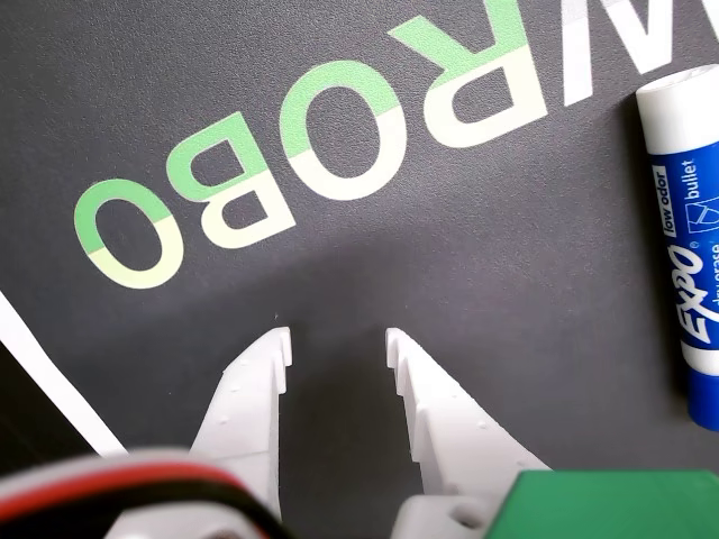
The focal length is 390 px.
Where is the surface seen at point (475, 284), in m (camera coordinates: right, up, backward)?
(0.042, -0.003, -0.137)

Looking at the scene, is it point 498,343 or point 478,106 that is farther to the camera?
point 498,343

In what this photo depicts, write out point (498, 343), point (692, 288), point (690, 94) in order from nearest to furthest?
1. point (690, 94)
2. point (692, 288)
3. point (498, 343)

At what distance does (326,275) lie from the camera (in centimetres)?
14.2

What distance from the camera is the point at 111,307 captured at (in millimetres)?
156

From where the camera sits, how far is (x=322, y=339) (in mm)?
152

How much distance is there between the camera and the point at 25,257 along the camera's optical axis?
0.151 meters

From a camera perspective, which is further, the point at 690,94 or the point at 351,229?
the point at 351,229

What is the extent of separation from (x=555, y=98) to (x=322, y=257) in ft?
0.286

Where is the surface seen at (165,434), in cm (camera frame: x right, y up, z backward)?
(-8.8, -7.3, -17.9)

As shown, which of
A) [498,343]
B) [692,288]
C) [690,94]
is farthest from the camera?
[498,343]

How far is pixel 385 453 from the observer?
0.171 m

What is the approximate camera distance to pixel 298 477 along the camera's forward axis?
181 mm

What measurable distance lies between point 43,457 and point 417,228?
217mm

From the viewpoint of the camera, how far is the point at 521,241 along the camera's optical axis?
130 millimetres

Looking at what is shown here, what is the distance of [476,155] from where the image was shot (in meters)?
0.122

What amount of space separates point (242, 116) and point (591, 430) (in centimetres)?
17.4

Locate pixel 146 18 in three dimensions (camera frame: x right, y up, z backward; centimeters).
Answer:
(-6.3, 7.7, -11.7)

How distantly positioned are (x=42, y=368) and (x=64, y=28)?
0.138 meters

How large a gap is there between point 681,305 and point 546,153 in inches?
2.58

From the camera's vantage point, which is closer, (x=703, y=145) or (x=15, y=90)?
(x=703, y=145)

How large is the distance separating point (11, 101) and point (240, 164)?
8.2 cm

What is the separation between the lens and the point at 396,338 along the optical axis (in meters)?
0.128
